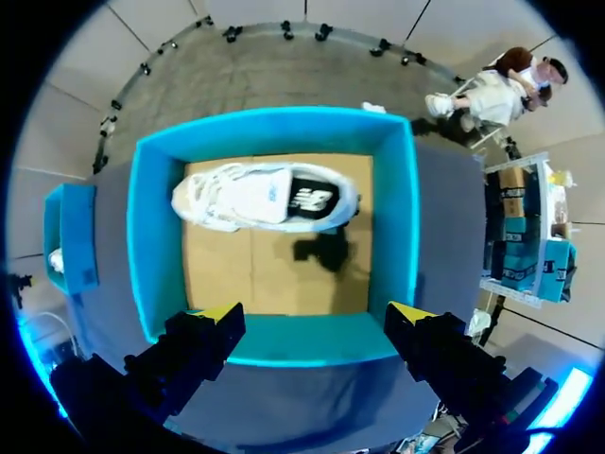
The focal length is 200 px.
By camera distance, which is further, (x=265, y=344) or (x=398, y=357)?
(x=398, y=357)

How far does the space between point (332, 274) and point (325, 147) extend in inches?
8.38

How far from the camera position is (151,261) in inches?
8.93

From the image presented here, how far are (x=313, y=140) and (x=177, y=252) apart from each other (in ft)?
1.006

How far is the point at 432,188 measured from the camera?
0.347 m

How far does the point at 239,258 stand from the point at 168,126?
4.539 ft

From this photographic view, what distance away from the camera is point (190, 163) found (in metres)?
0.311

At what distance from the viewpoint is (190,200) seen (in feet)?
0.763

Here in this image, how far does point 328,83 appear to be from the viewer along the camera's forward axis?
1.052 meters

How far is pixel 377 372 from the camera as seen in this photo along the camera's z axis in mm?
359

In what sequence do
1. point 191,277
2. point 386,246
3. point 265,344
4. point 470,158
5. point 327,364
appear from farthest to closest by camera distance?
point 470,158, point 191,277, point 386,246, point 265,344, point 327,364

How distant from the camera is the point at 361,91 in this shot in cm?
107.4

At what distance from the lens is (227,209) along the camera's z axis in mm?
233

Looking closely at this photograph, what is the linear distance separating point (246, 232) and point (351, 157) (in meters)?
0.224

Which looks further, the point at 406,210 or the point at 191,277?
the point at 191,277

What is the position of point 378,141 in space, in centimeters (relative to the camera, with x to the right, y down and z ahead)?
(9.3, -13.6, 26.4)

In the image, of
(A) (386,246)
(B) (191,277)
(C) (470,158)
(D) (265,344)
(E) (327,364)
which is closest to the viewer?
(E) (327,364)

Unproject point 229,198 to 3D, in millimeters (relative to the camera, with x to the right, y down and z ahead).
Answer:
(-111, -44, 235)

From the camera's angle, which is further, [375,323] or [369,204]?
[369,204]

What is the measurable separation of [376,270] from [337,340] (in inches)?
5.00

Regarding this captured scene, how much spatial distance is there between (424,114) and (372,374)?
5.163ft

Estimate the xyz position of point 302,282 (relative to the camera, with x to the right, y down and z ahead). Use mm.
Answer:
(-22, 85, 334)

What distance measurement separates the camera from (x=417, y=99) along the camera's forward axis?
1.113 m
